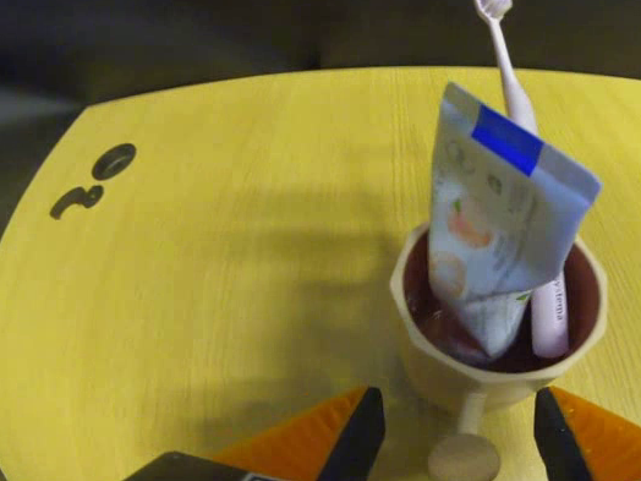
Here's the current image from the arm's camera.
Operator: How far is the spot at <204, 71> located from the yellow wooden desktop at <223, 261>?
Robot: From the spot at <204, 71> to the yellow wooden desktop at <223, 261> it is 0.247 metres.
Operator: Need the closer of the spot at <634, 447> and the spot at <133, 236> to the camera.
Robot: The spot at <634, 447> and the spot at <133, 236> differ in depth, and the closer of them is the spot at <634, 447>.
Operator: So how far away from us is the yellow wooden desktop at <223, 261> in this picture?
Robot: Along the camera's viewing axis, the yellow wooden desktop at <223, 261> is 0.260 metres out.
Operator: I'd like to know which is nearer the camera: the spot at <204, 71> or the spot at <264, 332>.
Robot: In the comparison between the spot at <204, 71> and the spot at <264, 332>, the closer to the camera is the spot at <264, 332>.
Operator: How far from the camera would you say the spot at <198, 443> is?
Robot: Looking through the camera, the spot at <198, 443> is about 0.189 metres away.
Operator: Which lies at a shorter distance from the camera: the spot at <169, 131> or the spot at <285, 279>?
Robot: Looking at the spot at <169, 131> and the spot at <285, 279>, what sits nearer the lens is the spot at <285, 279>.
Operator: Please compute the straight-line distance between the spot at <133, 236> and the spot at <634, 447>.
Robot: The spot at <133, 236> and the spot at <634, 447> are 0.330 metres apart.
